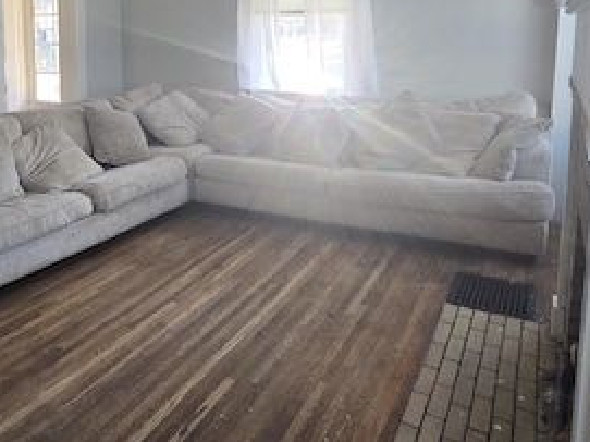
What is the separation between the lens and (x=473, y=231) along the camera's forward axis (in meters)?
3.73

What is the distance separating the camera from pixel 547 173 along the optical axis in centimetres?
379

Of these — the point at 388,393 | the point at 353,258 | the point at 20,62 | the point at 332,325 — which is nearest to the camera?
the point at 388,393

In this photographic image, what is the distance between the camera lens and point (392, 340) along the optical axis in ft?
8.95

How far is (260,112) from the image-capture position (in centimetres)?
437

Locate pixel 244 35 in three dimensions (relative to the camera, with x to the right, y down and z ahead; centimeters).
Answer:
(-45, -166, 493)

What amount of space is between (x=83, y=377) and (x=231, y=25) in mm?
3737

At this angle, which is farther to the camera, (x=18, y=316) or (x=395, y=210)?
(x=395, y=210)

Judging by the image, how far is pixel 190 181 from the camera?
4243mm

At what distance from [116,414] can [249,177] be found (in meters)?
2.28

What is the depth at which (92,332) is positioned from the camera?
8.27 feet

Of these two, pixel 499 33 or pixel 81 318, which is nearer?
pixel 81 318

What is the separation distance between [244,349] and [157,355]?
37 centimetres

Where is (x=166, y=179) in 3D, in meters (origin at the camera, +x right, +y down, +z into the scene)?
(-0.90, -0.29, 3.84)

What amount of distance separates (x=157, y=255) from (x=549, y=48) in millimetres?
3042

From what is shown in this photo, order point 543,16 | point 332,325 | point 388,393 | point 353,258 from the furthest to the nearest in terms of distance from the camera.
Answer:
point 543,16 → point 353,258 → point 332,325 → point 388,393

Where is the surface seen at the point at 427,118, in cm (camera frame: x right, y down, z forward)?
(83, -71, 404)

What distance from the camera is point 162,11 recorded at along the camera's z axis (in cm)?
523

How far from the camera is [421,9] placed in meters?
4.48

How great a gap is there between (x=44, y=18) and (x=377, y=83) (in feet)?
15.3

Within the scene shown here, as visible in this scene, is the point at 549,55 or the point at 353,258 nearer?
the point at 353,258

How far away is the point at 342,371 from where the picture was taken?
2.46m

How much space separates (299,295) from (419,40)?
2488mm
